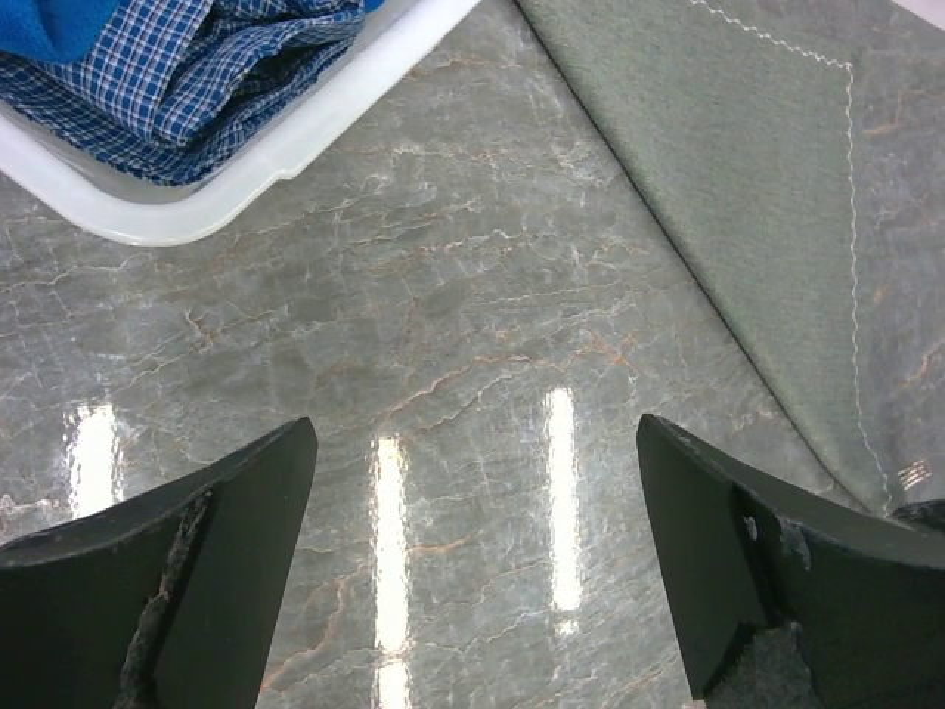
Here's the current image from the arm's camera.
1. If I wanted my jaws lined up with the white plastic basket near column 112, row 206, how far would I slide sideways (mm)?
left by 120 millimeters
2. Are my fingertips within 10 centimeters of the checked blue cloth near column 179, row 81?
no
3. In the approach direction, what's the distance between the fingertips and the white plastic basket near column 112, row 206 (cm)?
about 7.9 centimeters
